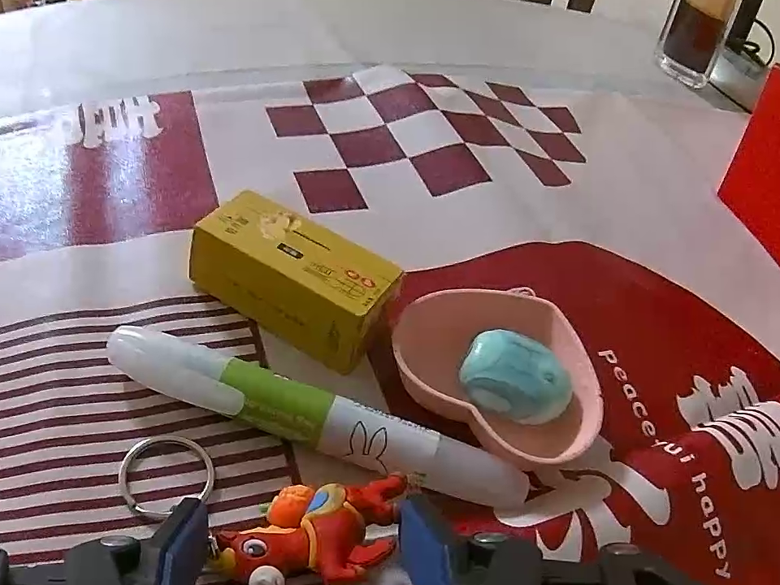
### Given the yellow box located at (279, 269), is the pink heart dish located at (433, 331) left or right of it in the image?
right

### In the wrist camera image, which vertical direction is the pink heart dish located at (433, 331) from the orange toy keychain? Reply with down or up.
up

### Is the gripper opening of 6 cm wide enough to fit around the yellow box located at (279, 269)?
yes

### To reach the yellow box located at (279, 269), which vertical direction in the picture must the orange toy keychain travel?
up

